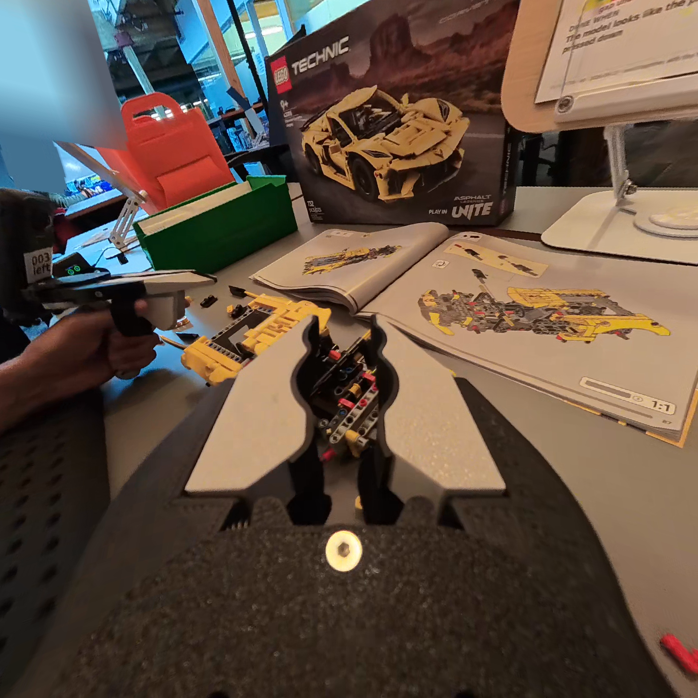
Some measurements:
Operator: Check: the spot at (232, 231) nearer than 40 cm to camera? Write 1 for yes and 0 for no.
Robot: 0
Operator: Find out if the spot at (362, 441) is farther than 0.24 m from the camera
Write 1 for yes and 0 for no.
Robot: 0
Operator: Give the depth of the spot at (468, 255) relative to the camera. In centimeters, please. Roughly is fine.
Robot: 34 cm.
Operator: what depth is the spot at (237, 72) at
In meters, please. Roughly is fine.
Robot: 4.71 m.
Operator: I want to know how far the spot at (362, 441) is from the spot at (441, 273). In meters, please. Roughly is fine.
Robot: 0.23 m.
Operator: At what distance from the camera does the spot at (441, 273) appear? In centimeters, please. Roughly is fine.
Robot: 33 cm.
